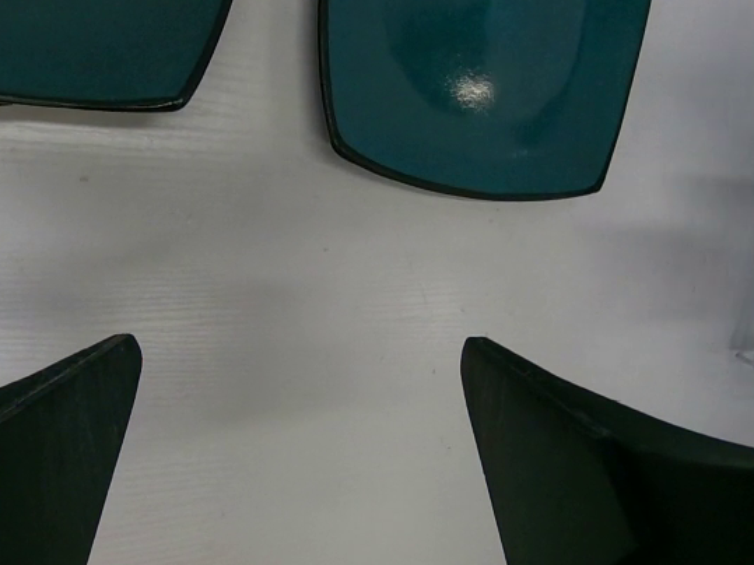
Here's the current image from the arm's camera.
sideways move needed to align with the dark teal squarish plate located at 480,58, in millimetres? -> From here, 80 millimetres right.
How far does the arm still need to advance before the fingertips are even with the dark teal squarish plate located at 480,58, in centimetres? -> 16.3 centimetres more.
